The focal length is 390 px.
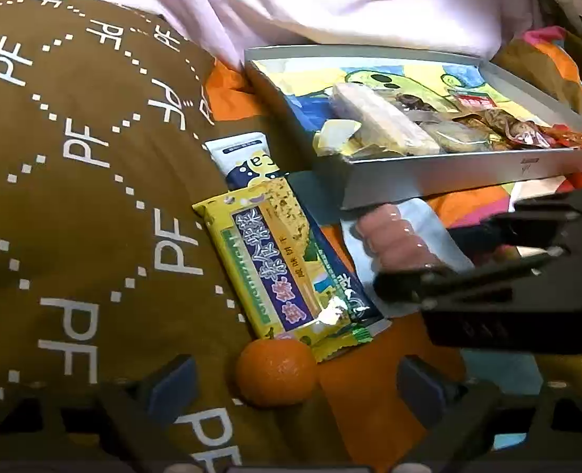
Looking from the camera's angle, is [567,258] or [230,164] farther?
[230,164]

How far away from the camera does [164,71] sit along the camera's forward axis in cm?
24.0

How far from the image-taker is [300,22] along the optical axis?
0.37m

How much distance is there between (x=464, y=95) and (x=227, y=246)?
0.33m

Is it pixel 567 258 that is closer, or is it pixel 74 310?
pixel 567 258

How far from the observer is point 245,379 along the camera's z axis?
0.499ft

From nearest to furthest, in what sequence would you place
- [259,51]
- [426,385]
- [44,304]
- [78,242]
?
[426,385] < [44,304] < [78,242] < [259,51]

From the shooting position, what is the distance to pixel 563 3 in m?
0.41

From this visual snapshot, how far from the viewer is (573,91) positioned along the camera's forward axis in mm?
377

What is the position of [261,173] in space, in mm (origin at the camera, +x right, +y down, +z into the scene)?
(-19, -41, 250)

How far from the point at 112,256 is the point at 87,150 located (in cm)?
6.0

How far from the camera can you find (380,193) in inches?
9.46

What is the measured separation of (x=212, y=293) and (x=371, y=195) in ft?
0.38

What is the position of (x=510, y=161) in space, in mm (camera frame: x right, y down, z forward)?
(165, -59, 257)

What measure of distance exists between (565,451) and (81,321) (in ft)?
0.53

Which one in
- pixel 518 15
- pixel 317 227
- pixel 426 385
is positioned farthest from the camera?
pixel 518 15

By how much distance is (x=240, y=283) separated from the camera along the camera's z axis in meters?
0.20

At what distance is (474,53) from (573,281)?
509 mm

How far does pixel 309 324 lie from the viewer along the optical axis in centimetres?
19.0

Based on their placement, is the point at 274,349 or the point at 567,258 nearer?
the point at 567,258

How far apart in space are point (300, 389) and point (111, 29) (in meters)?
0.26

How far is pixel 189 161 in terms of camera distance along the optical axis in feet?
0.73

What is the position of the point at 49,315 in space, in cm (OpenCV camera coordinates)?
(-9.5, 2.9, 12.8)
